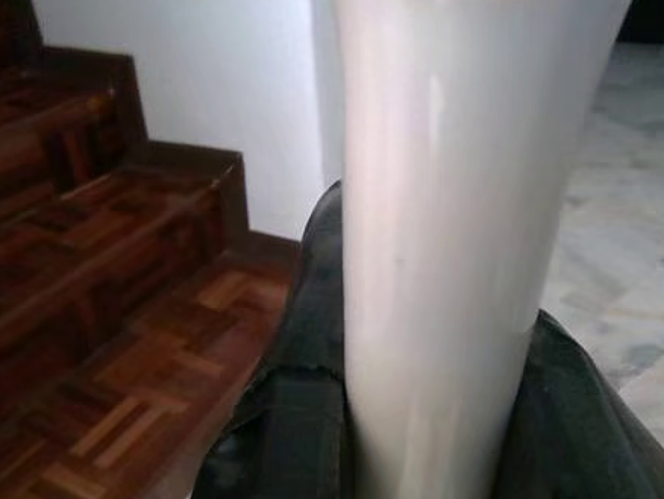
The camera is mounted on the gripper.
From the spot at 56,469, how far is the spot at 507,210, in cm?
95.0 centimeters.

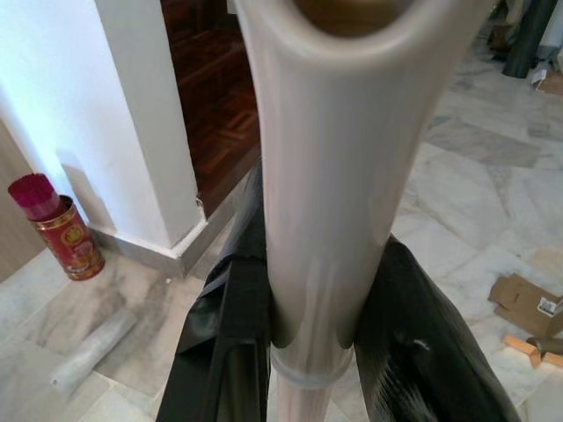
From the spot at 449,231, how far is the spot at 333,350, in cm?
120.5 centimeters.

